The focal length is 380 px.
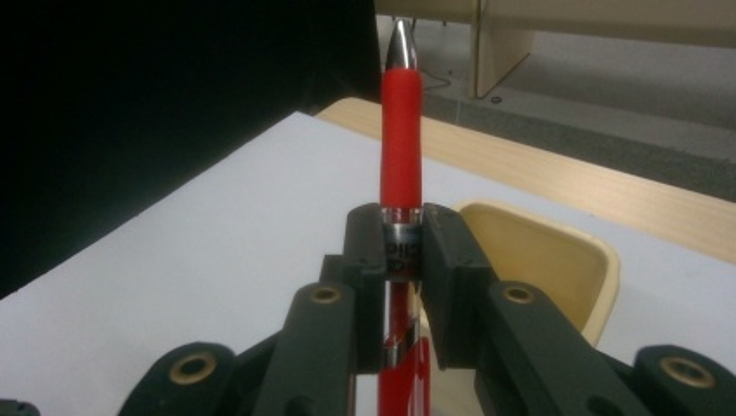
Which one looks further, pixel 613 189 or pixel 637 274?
pixel 613 189

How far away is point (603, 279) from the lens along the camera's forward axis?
162 mm

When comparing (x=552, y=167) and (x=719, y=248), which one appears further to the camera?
(x=552, y=167)

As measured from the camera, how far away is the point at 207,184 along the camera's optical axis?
444 mm

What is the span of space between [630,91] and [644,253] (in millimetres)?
1880

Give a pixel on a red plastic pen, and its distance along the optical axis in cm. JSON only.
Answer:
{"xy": [400, 148], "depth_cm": 8.4}

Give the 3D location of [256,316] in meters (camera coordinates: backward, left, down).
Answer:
(-0.304, 0.090, 0.088)

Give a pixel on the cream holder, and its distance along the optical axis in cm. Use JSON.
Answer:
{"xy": [554, 252], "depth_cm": 19.1}

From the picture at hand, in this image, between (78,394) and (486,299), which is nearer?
(486,299)

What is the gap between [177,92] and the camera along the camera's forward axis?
0.812 meters

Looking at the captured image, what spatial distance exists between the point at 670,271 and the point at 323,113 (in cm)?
45.1

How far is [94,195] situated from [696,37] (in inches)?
68.98

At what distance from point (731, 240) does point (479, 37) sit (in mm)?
1552

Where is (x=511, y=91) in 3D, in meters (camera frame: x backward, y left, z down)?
(-1.912, -0.731, -0.596)

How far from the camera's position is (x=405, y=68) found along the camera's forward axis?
8.4 cm

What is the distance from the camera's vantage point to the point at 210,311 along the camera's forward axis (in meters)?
0.314

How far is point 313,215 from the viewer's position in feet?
1.249

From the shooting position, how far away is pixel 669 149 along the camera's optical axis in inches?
56.31

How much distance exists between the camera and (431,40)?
8.304 ft
